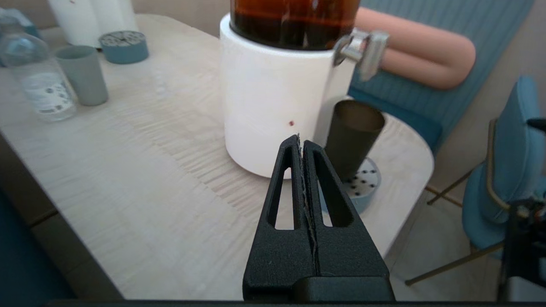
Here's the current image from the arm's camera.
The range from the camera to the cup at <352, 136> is 37.7 cm.
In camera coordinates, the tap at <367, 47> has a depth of 33.4 cm.
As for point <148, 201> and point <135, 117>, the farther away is point <135, 117>.
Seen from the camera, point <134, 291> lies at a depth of 34.6 cm.
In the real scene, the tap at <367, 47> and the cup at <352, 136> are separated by 11.3 cm, point to point.
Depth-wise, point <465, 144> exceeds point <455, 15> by 21.6 cm.
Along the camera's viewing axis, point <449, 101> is 122.5 cm out.
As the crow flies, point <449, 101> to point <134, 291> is 136.3 cm.
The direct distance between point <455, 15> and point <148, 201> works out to 125.4 cm.
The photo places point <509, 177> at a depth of 76.3 cm.
